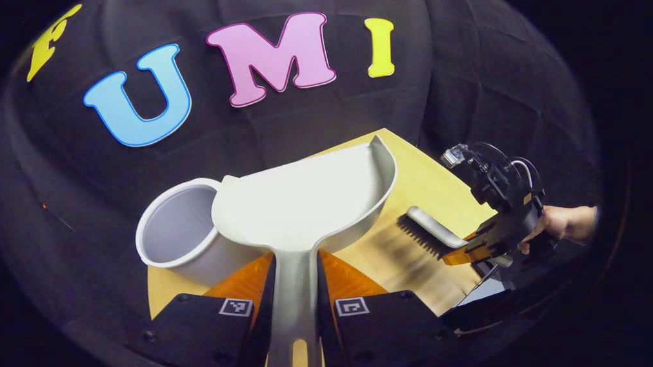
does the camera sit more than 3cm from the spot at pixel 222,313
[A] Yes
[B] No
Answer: A
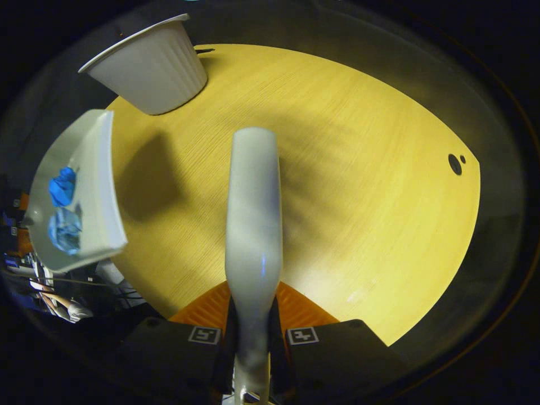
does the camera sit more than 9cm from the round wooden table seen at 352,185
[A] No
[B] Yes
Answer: B
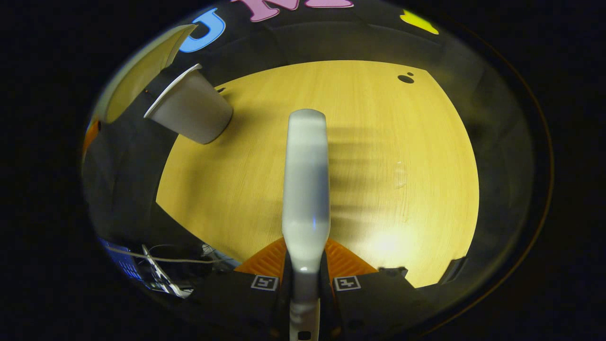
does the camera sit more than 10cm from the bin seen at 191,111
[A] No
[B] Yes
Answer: B
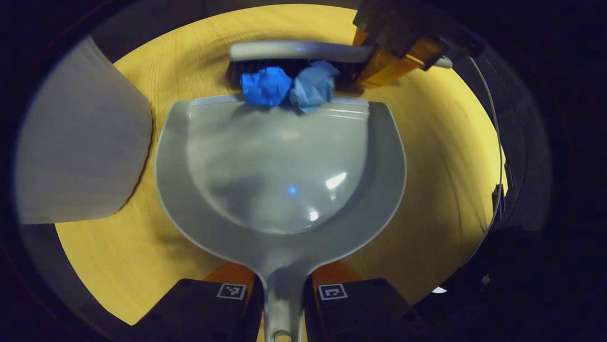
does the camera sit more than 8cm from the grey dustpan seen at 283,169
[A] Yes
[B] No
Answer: A
